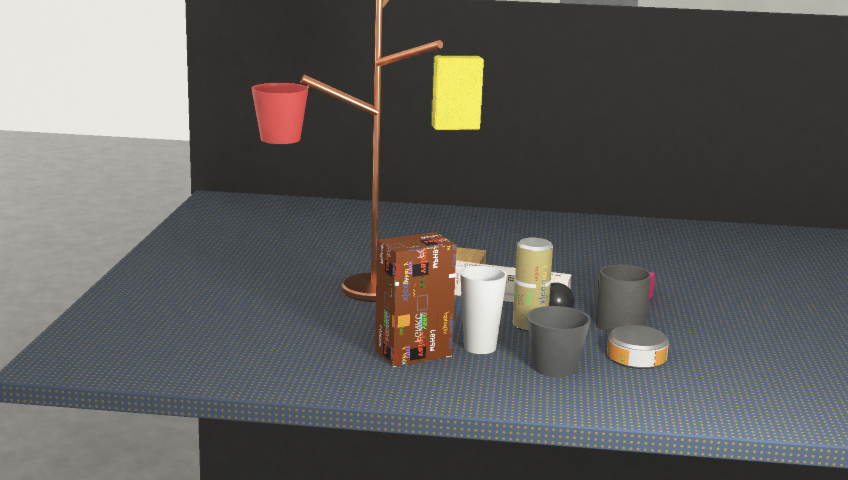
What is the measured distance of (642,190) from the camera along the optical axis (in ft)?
7.690

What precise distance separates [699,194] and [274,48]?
0.888m

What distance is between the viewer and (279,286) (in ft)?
6.304

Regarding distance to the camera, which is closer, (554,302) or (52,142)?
(554,302)

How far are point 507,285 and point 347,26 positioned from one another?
709mm

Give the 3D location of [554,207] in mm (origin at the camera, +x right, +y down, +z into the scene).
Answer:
(262, -65, 2374)

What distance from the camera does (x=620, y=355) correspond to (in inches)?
65.16

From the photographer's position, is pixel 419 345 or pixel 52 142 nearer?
pixel 419 345

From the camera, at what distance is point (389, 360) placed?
164.2cm

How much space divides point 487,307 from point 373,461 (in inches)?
40.75

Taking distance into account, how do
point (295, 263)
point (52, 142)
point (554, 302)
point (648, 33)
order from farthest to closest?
1. point (52, 142)
2. point (648, 33)
3. point (295, 263)
4. point (554, 302)

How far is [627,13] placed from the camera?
2.242 metres

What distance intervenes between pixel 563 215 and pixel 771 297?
1.720 ft

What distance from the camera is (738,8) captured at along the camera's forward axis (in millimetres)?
5191

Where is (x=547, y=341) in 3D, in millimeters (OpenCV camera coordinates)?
(167, 137, 1596)

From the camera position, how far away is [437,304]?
1636mm

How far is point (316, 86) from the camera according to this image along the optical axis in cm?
178.4
